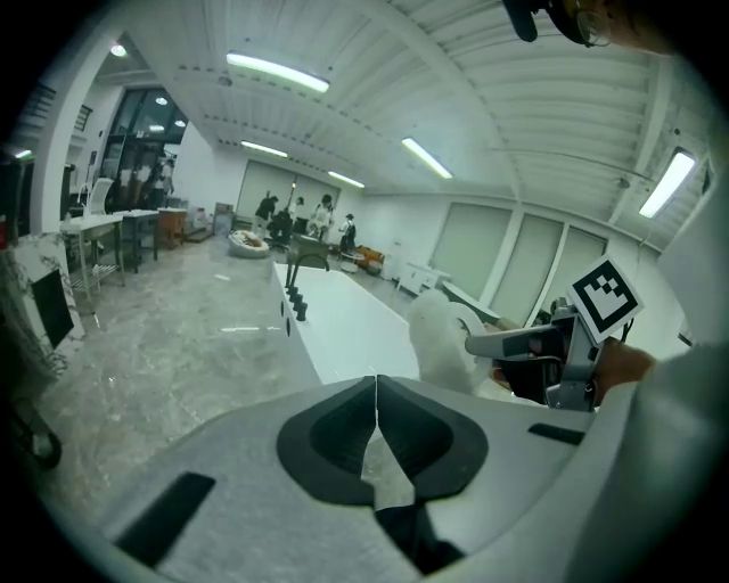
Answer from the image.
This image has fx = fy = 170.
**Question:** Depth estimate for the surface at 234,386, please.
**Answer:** 2.7 ft

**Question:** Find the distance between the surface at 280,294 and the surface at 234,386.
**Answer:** 2.2 ft

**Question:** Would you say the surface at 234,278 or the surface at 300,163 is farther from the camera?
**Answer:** The surface at 300,163

